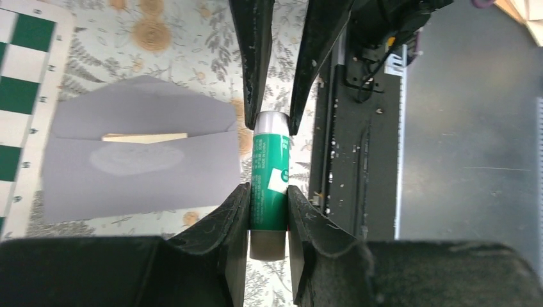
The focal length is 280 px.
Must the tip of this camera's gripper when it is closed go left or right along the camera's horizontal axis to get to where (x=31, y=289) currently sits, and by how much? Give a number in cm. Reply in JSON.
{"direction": "left", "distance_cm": 2.4}

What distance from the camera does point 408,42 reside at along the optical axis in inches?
18.46

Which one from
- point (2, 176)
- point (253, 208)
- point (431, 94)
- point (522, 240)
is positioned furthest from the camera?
point (522, 240)

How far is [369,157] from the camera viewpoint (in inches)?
16.74

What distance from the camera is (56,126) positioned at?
1.005ft

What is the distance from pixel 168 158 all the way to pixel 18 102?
0.166 metres

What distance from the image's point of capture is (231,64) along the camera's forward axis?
0.374 m

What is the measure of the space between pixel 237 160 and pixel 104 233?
0.176m

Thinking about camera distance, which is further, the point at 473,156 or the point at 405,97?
the point at 473,156

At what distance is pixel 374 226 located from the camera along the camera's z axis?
417 millimetres

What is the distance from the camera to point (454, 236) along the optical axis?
465mm

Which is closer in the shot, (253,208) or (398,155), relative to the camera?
(253,208)

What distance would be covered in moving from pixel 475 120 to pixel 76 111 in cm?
63.1

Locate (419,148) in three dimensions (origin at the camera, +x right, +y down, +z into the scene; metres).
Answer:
(0.246, -0.013, 0.458)

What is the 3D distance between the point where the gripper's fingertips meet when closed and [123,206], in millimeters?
246

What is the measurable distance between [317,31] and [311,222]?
76mm

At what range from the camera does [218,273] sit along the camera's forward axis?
0.064 meters

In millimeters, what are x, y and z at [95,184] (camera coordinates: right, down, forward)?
(-203, 32, 313)

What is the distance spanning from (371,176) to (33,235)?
1.416 feet

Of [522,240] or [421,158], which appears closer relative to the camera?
[421,158]

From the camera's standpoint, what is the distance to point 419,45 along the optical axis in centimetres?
47.7

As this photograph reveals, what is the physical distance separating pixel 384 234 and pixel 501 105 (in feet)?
1.205

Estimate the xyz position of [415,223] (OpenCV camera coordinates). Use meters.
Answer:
(0.230, 0.108, 0.442)

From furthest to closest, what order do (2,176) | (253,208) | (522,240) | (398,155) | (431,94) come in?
(522,240) → (431,94) → (398,155) → (2,176) → (253,208)

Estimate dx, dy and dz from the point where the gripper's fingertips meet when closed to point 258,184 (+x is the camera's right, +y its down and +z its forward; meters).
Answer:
(-0.005, -0.005, -0.016)

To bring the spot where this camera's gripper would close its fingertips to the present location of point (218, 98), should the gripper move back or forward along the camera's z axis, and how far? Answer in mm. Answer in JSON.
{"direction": "forward", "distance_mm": 216}

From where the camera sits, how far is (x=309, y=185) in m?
0.398
